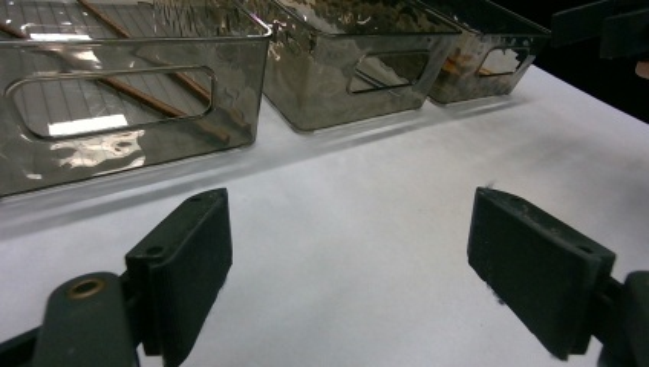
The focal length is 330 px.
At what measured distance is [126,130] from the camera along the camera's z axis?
6.63 inches

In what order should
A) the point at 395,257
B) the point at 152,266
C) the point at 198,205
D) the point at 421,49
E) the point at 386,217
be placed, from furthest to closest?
the point at 421,49 → the point at 386,217 → the point at 395,257 → the point at 198,205 → the point at 152,266

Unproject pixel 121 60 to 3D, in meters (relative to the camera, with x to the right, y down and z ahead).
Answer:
(-0.089, -0.054, 0.144)

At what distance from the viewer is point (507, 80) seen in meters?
0.39

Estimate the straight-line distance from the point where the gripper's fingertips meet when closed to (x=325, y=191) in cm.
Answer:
10.2

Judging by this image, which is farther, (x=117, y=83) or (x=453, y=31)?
(x=453, y=31)

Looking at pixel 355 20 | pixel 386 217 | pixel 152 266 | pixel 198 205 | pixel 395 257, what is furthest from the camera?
pixel 355 20

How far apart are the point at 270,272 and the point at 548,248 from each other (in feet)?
0.40

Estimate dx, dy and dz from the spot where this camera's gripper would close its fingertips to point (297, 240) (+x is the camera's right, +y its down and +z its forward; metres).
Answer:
(-0.024, 0.024, 0.068)

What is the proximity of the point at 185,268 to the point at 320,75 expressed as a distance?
0.18 metres

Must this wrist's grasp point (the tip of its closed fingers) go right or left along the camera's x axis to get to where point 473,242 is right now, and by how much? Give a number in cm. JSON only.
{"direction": "right", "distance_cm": 3.5}

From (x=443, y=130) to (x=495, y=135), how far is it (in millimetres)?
61

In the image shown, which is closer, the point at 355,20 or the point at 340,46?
the point at 340,46

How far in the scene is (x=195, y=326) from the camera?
0.07m

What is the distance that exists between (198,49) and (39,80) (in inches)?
2.56

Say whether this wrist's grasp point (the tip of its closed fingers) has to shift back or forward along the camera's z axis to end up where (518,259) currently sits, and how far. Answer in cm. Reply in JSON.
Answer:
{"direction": "back", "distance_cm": 3.3}

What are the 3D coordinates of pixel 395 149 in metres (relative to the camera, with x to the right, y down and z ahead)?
(0.058, -0.028, 0.269)

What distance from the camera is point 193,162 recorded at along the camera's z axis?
0.676ft

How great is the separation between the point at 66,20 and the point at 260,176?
0.25 m

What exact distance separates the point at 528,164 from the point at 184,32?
1.093 feet

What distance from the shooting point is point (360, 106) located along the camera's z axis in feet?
0.88

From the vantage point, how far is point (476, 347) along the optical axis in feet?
0.52

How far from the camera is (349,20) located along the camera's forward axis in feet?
1.31

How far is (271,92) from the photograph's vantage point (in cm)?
26.4

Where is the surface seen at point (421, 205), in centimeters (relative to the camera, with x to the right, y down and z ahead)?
(6.6, 1.5, 22.6)

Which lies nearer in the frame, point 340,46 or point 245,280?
point 245,280

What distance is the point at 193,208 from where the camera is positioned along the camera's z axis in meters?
0.09
